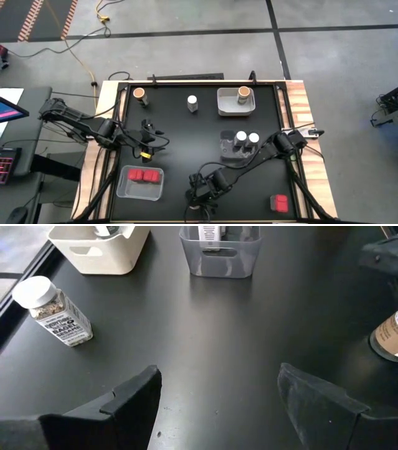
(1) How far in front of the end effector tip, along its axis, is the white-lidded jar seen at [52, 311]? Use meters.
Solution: ~0.167 m.
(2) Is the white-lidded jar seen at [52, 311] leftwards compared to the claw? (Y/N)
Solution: Y.
